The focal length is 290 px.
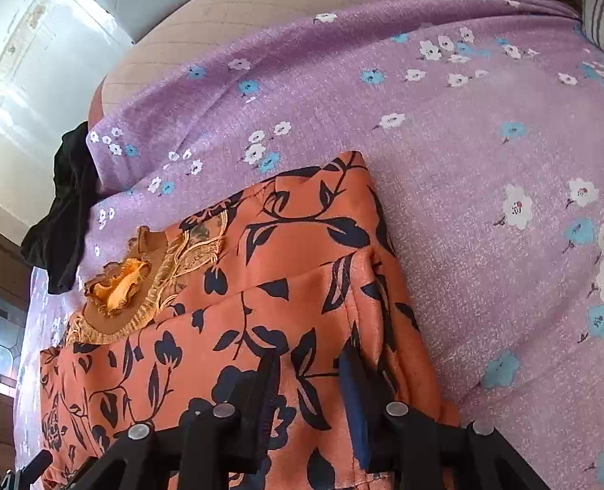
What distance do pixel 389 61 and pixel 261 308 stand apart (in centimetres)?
27.5

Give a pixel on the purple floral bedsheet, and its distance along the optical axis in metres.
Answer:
[512,162], 0.141 metres

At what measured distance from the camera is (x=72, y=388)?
0.609ft

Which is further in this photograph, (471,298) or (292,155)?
(292,155)

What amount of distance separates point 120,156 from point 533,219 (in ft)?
1.683

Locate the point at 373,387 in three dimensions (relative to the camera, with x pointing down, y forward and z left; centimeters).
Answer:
(4.7, 8.5, -2.4)

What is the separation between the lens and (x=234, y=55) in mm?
284

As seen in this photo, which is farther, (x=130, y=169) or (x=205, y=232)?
(x=130, y=169)

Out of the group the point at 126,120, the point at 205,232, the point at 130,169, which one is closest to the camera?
the point at 205,232

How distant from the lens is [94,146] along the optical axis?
372 millimetres

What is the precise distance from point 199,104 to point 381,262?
13.58 inches

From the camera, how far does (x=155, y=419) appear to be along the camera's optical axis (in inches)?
5.56

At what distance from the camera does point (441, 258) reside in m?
0.135

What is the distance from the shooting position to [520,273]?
0.110 meters

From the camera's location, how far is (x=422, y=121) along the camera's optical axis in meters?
0.194

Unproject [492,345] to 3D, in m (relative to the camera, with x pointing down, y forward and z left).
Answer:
(0.042, 0.101, -0.085)

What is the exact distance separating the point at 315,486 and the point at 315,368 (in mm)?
52

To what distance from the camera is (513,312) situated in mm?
104
